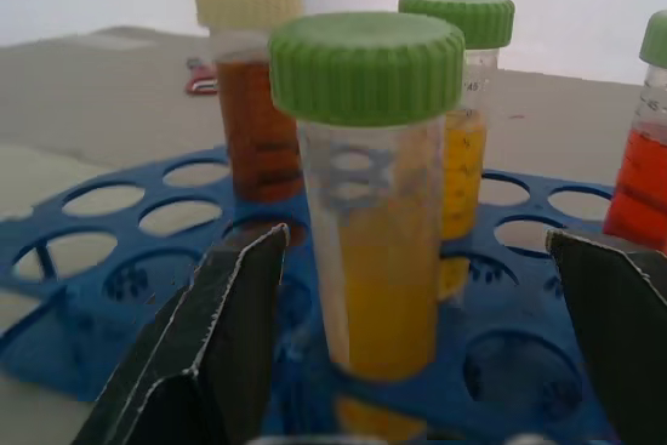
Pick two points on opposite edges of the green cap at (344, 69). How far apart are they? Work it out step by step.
Actual size ≈ 3.4 cm
Edge pixels: (271, 69), (461, 69)
Size in the image = 461 − 271 = 190 px
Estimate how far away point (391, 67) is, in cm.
7.7
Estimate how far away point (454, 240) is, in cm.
16.8
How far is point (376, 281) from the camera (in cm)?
10.1
